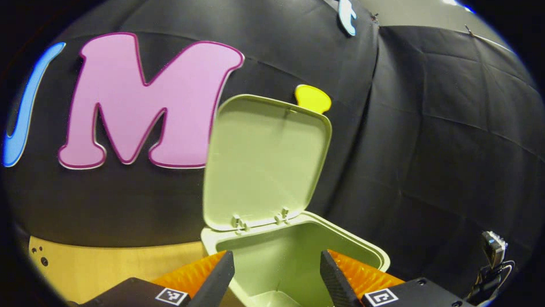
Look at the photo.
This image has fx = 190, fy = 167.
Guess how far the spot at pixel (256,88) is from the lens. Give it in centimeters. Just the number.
36.0

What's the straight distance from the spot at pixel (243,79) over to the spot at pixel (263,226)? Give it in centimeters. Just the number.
30.9

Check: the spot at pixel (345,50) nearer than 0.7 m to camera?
Yes.

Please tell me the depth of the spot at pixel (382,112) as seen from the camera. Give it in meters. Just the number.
0.565

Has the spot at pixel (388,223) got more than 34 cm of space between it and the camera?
Yes.

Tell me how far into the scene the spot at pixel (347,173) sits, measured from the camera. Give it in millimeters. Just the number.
677

